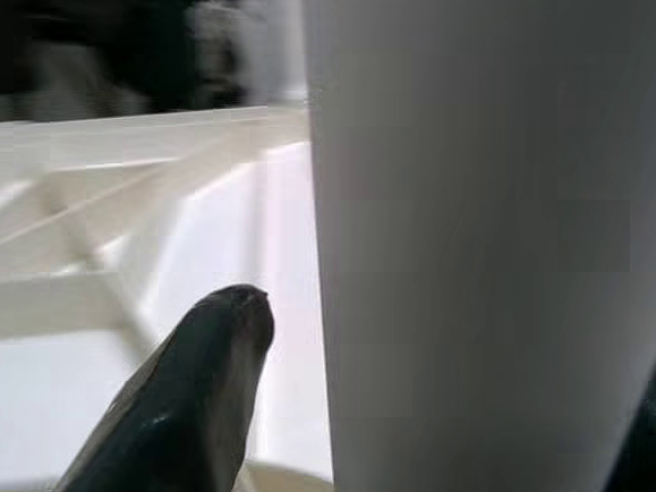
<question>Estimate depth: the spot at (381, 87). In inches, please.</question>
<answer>2.1</answer>
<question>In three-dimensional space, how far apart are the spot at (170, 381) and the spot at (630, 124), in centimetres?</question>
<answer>6.5</answer>
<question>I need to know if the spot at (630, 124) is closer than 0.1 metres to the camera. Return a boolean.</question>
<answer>True</answer>
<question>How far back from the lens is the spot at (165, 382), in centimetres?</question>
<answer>6.4</answer>
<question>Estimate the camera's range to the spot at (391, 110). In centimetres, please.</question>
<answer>5.4</answer>
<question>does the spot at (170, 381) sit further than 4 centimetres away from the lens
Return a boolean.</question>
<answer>True</answer>
